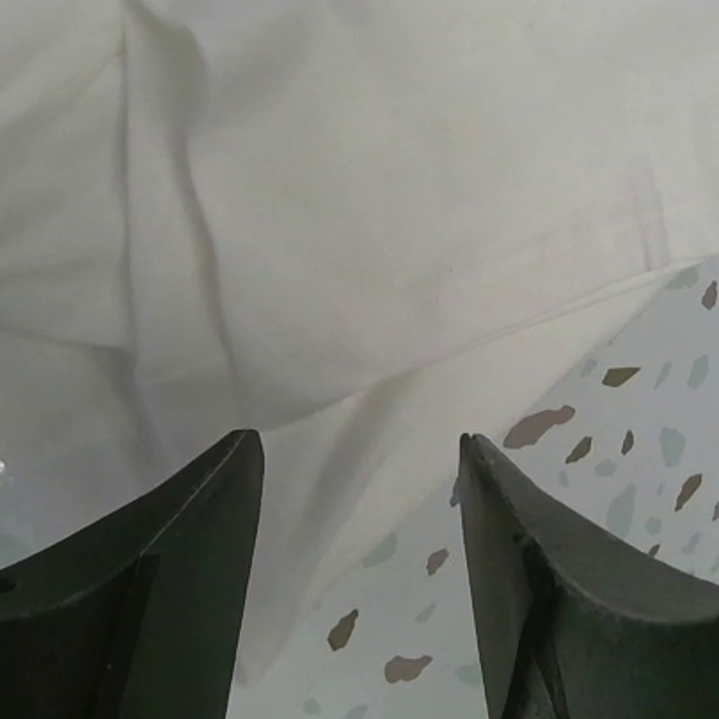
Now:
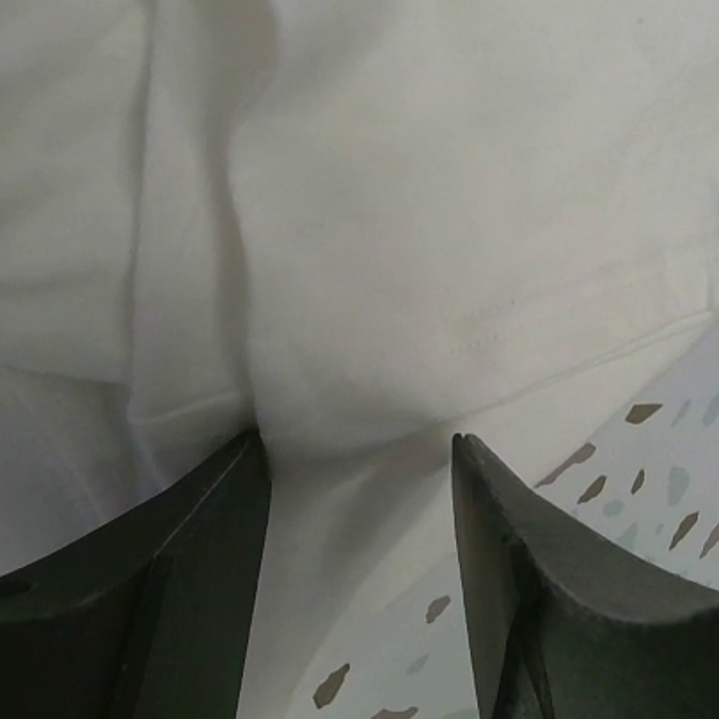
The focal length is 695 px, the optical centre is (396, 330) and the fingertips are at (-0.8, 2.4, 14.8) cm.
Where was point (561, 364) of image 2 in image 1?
[504, 324]
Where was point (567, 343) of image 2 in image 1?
[507, 306]
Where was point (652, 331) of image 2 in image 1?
[591, 290]
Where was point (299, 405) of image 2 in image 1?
[273, 360]
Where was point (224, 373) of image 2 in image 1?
[211, 335]
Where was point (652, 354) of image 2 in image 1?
[597, 312]
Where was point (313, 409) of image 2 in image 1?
[286, 363]
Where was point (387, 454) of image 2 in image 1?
[357, 402]
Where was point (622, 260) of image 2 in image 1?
[553, 231]
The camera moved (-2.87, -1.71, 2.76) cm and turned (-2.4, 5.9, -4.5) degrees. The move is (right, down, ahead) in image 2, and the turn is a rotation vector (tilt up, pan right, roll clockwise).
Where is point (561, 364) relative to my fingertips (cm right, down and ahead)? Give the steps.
Match in image 1: (504, 324)
Lens distortion: small
With the camera's turn undone = (504, 324) rotated by (2.4, -5.9, 4.5) degrees = (433, 301)
Disparity in x = 433 - 561 = -128 px
Pixels from centre = 433 - 396 = 37 px
Depth = (focal length · move right - pixels from centre · move ahead) / disparity = (695 · (-2.87) - 37 · 2.76) / (-128) = (-1994.65 - 102.12) / (-128) = -2096.77 / (-128) = 16.4 cm
Right of the camera = (x - centre x) · depth / focal length = (561 - 396) · 16.4 / 695 = 3.9 cm
Down from the camera = (y - centre y) · depth / focal length = (364 - 330) · 16.4 / 695 = 0.8 cm
Offset = (right, down, depth) - fingertips = (3.9, 0.8, 16.4) - (-0.8, 2.4, 14.8) = (4.7, -1.6, 1.6) cm
Between the fingers? no
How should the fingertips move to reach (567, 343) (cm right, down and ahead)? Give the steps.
Match in image 1: (507, 306)
Lens distortion: small
With the camera's turn undone = (507, 306) rotated by (2.4, -5.9, 4.5) degrees = (437, 283)
Disparity in x = 437 - 567 = -130 px
Pixels from centre = 437 - 396 = 41 px
Depth = (focal length · move right - pixels from centre · move ahead) / disparity = (695 · (-2.87) - 41 · 2.76) / (-130) = (-1994.65 - 113.16) / (-130) = -2107.81 / (-130) = 16.2 cm
Right of the camera = (x - centre x) · depth / focal length = (567 - 396) · 16.2 / 695 = 4.0 cm
Down from the camera = (y - centre y) · depth / focal length = (343 - 330) · 16.2 / 695 = 0.3 cm
Offset = (right, down, depth) - fingertips = (4.0, 0.3, 16.2) - (-0.8, 2.4, 14.8) = (4.8, -2.1, 1.4) cm
Between the fingers? no
